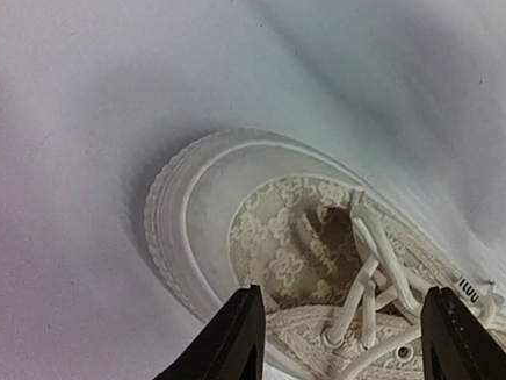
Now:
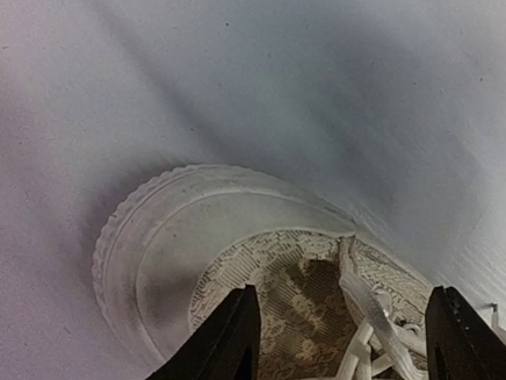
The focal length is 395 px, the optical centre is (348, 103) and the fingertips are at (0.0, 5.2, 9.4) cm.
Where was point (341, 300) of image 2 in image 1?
[352, 247]
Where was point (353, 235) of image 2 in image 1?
[363, 190]
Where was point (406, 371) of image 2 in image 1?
[405, 306]
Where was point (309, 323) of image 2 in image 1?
[323, 266]
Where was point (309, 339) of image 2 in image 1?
[323, 280]
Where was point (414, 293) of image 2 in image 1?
[414, 244]
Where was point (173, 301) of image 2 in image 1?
[215, 226]
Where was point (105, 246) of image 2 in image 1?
[158, 187]
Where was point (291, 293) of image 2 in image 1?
[310, 237]
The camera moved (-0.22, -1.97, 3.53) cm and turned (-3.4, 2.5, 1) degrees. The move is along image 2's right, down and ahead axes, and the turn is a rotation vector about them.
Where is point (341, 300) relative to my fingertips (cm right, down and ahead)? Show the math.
In image 1: (352, 247)
Lens distortion: too large to triangulate
Estimated depth: about 13.9 cm
Right of the camera: about -0.3 cm
Down from the camera: about 7.6 cm
From the fingertips = (right, down, depth) - fingertips = (-0.3, 7.6, 13.9) - (0.0, 5.2, 9.4) = (-0.3, 2.4, 4.5) cm
Would closing now pinch that exact spot? no
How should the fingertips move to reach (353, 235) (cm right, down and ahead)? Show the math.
In image 1: (363, 190)
Lens distortion: small
With the camera's turn undone = (363, 190) rotated by (3.4, -2.5, -1) degrees = (347, 166)
Shift in y = 166 - 235 = -69 px
Pixels from centre = 166 - 103 = 63 px
Depth = (focal length * move down - pixels from centre * move ahead) / shift = (395 * (-1.97) - 63 * 3.53) / (-69) = (-778.15 - 222.39) / (-69) = -1000.54 / (-69) = 14.5 cm
Right of the camera: about 0.2 cm
Down from the camera: about 5.0 cm
From the fingertips = (right, down, depth) - fingertips = (0.2, 5.0, 14.5) - (0.0, 5.2, 9.4) = (0.2, -0.2, 5.1) cm
Would closing now pinch that exact spot? no
